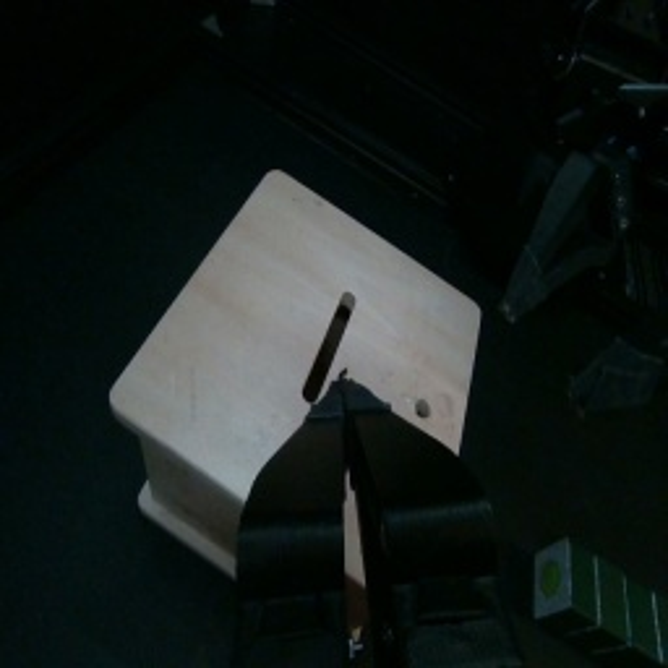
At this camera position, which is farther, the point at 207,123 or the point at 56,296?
the point at 207,123

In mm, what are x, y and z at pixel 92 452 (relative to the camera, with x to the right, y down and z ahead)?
(-160, 57, 268)

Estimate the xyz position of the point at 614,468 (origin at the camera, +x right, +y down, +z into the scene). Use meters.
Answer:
(0.260, 0.092, 0.378)

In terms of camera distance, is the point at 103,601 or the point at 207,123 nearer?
the point at 103,601

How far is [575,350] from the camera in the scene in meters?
0.438

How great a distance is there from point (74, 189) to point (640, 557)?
55.0 cm

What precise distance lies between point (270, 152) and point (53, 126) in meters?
0.211

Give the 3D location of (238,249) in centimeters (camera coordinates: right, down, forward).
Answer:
(-5.4, -3.7, 22.8)

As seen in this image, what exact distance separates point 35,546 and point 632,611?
0.387 metres

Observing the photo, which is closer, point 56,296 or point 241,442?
point 241,442

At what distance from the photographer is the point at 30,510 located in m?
0.244

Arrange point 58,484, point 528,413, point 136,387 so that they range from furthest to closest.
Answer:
point 528,413 > point 58,484 > point 136,387

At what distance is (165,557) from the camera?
249mm

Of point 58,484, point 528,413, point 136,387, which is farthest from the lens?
point 528,413

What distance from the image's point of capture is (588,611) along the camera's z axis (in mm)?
268

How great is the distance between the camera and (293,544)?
7.0cm

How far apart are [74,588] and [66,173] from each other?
0.920ft

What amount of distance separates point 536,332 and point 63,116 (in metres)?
0.510

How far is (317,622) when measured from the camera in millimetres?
69

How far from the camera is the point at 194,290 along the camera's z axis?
0.209 meters

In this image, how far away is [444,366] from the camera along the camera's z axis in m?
0.232

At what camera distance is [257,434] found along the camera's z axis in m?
0.185
